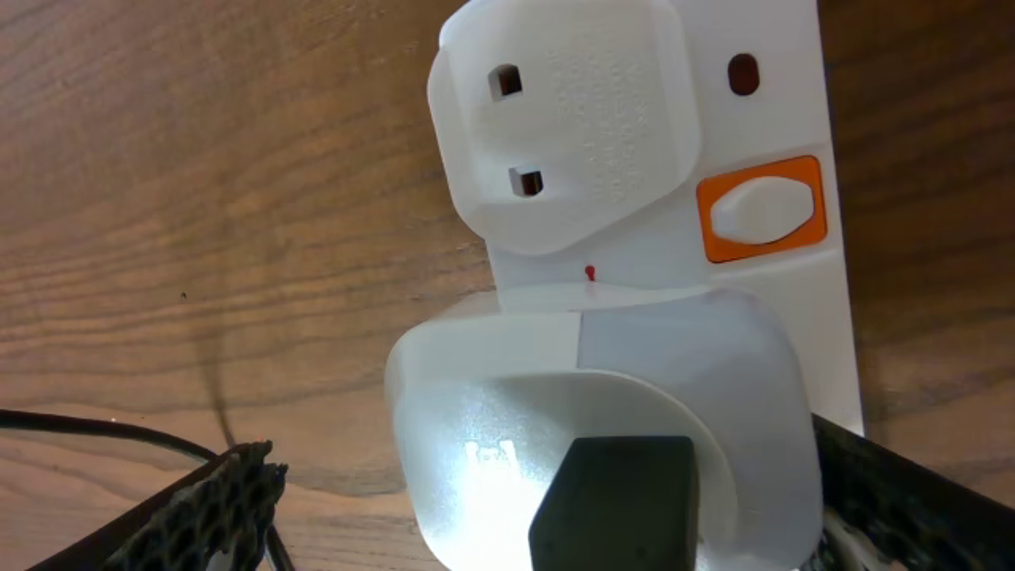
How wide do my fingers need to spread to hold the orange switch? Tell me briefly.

The orange switch: about 0.8 inches.

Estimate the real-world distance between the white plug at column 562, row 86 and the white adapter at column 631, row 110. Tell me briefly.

Straight line: 0.5 inches.

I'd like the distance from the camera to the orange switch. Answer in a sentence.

It's roughly 3.5 inches from the lens.

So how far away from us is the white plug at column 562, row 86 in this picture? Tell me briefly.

Approximately 3.6 inches.

